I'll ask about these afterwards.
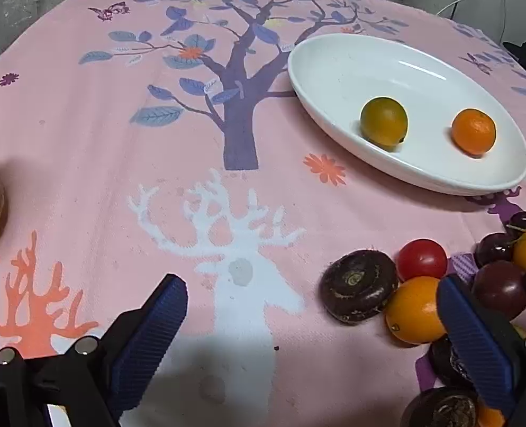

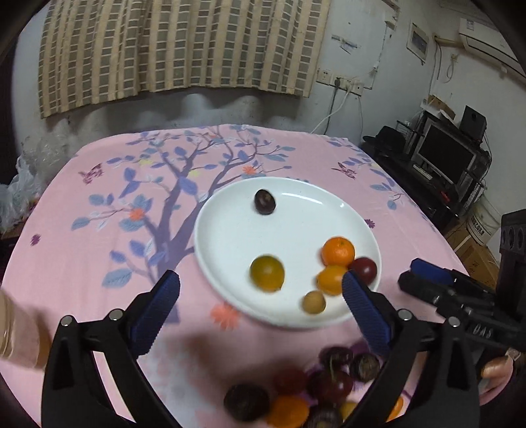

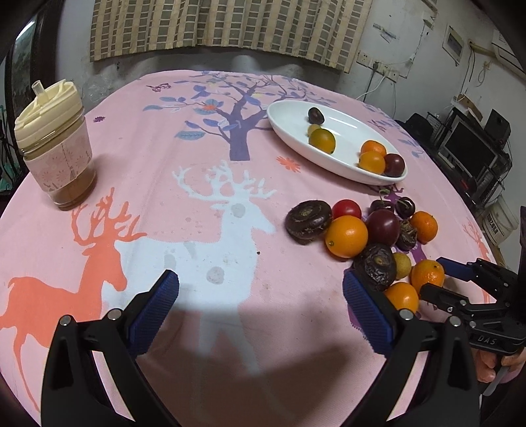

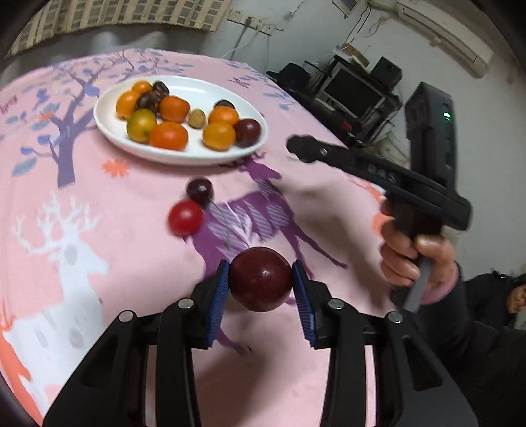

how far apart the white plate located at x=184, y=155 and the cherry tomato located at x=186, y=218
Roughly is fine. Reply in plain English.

It's about 61 mm.

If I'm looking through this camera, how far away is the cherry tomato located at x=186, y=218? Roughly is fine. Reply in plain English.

Roughly 154 mm.

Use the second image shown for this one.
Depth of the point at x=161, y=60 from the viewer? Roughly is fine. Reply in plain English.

It's about 530 mm away.

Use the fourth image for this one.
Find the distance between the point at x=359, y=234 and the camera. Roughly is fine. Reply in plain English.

281 mm or so.

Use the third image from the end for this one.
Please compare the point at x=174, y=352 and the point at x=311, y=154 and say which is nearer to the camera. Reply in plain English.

The point at x=174, y=352 is closer to the camera.

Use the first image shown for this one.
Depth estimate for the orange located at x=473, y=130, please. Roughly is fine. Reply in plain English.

That's 240 mm.

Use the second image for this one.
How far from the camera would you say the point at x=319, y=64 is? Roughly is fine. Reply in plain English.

The depth is 822 mm.

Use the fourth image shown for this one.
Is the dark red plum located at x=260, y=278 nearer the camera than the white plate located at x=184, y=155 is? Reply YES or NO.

YES.

